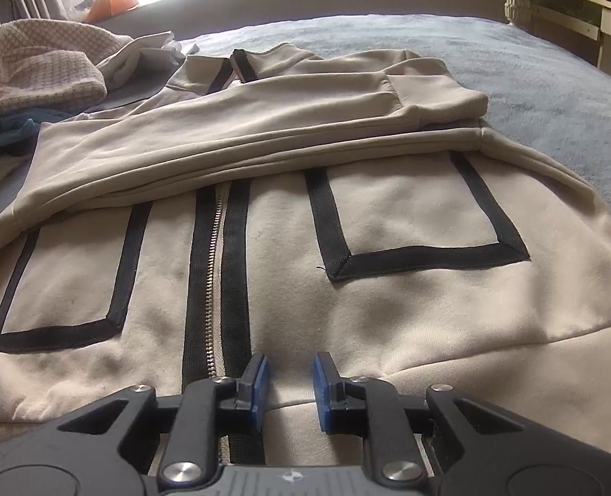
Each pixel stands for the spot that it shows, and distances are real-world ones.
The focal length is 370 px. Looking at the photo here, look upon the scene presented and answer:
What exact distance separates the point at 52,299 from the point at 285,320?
0.148m

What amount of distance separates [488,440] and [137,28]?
1.891 m

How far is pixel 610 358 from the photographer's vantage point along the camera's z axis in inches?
4.79

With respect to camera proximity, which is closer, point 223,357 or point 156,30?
point 223,357

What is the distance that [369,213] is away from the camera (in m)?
0.211

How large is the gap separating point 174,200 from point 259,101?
15.0 cm

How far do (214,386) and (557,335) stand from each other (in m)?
0.144

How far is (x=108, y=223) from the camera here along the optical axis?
0.243 m

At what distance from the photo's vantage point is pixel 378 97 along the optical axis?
317 millimetres

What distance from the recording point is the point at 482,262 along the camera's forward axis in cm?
17.9

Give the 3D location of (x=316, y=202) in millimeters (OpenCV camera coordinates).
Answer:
(7, -28, 230)

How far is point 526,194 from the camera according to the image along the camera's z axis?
0.216 metres

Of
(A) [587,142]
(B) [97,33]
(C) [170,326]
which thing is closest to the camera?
(C) [170,326]

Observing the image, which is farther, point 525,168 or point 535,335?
point 525,168

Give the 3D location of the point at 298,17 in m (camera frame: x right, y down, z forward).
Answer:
(-0.022, -1.006, 1.415)

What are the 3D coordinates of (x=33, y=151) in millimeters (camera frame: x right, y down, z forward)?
(-367, -140, 403)

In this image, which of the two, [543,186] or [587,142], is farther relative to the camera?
[587,142]

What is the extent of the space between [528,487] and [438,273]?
13.8 cm

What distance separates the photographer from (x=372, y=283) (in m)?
0.176

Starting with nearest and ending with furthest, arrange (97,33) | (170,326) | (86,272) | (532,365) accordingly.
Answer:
(532,365), (170,326), (86,272), (97,33)

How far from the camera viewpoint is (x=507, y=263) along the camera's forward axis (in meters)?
0.176

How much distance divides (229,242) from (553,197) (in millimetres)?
210

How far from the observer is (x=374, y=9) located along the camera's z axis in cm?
136.9
